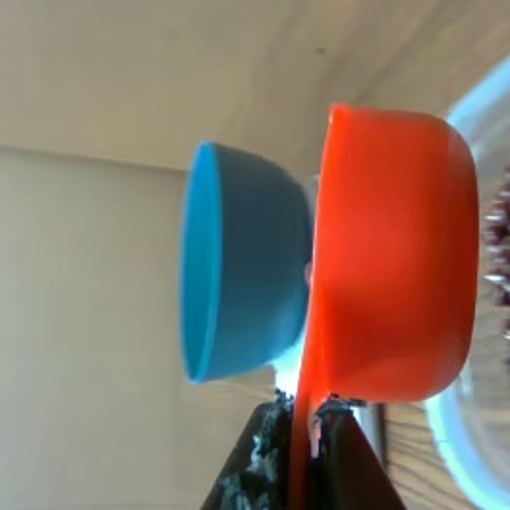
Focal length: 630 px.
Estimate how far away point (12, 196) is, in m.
1.14
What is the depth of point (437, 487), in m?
0.31
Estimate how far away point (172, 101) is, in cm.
88.0
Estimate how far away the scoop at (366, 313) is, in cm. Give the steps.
Real size ≈ 2.9 cm
Edge pixels: (309, 307), (472, 325)
Size in the image = sqrt((472 - 309)^2 + (325 - 307)^2) = 164 px
Depth = focal length * real size / size in the image = 630 * 2.9 / 164 = 11.1 cm
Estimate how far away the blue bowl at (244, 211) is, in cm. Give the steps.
Real size ≈ 14.0 cm
Edge pixels: (239, 374), (251, 154)
Size in the image = sqrt((251 - 239)^2 + (374 - 154)^2) = 220 px
Depth = focal length * real size / size in the image = 630 * 14.0 / 220 = 40.1 cm
